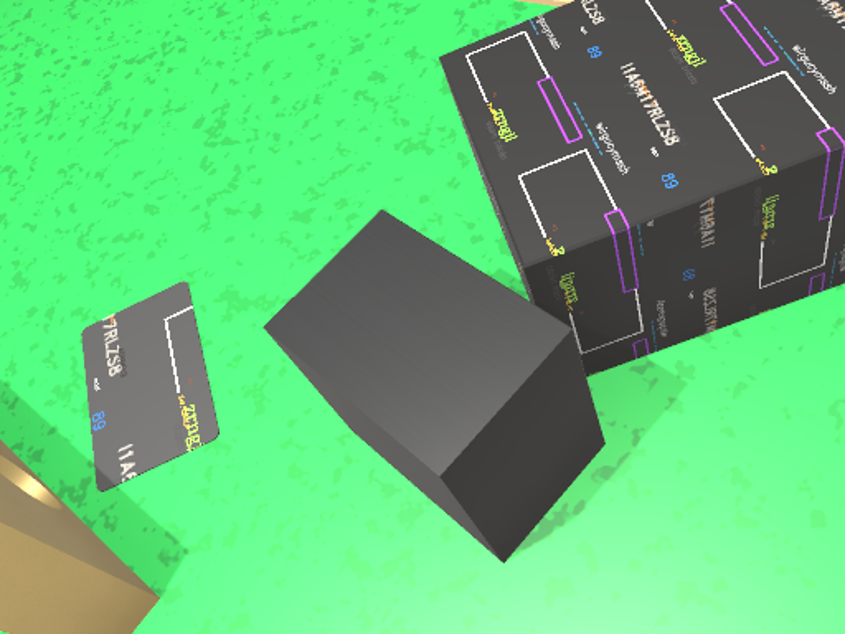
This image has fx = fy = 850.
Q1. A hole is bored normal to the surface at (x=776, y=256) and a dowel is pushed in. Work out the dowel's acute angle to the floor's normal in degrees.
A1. 90

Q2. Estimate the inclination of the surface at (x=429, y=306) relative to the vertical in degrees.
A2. 90

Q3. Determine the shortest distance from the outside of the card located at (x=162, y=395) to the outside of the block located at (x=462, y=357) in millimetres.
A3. 56

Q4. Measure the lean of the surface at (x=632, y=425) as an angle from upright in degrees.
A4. 90

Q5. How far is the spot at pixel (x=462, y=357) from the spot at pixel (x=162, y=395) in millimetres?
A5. 171

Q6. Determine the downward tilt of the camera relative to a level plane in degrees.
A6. 53

